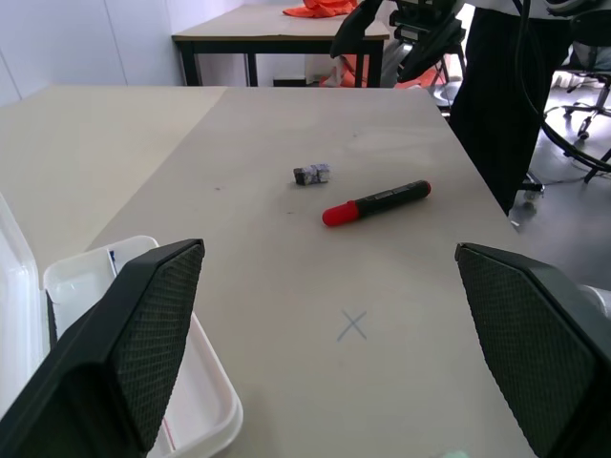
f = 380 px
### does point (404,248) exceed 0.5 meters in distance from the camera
no

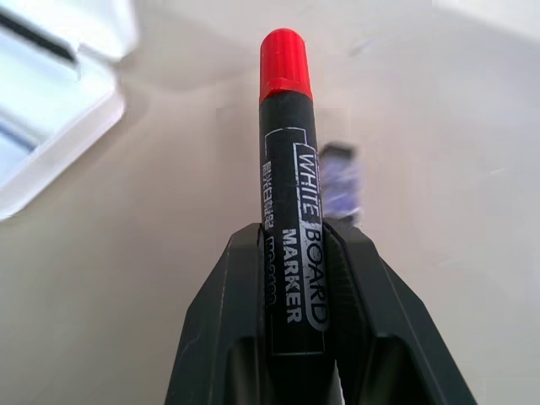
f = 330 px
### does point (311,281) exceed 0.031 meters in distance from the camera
yes

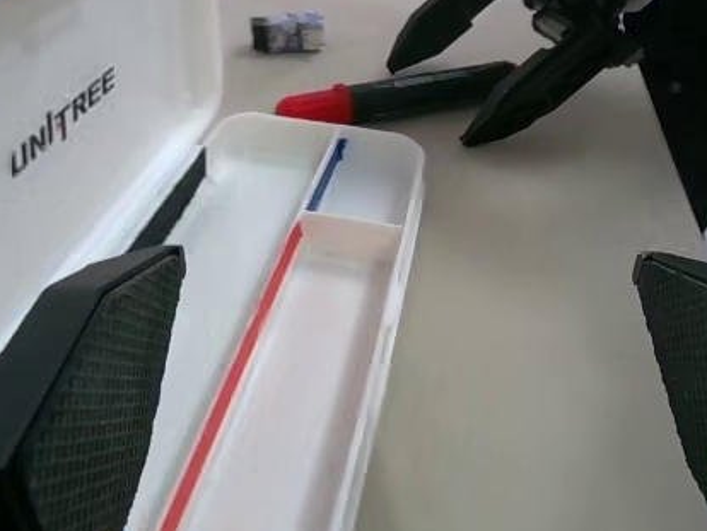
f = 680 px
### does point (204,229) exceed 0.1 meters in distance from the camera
yes

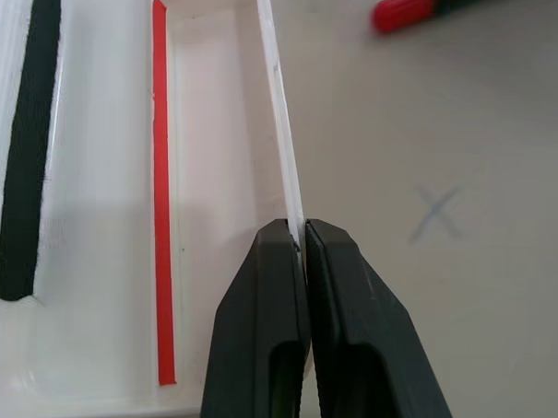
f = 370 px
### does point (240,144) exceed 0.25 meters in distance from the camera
no

